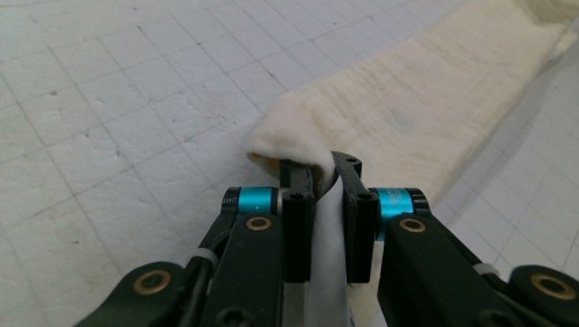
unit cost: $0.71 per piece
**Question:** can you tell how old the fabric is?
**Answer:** No, the photo doesn't show how old it is.

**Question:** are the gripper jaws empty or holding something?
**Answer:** They're holding a pinched edge of the fabric.

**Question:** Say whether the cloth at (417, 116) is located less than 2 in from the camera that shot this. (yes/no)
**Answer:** No.

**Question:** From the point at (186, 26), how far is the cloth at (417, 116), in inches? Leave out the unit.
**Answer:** 5.1

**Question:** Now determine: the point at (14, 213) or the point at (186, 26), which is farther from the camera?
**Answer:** point at (186, 26)

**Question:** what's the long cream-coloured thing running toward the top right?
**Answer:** It looks like a piece of soft fabric.

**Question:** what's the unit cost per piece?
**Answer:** $0.71 per piece

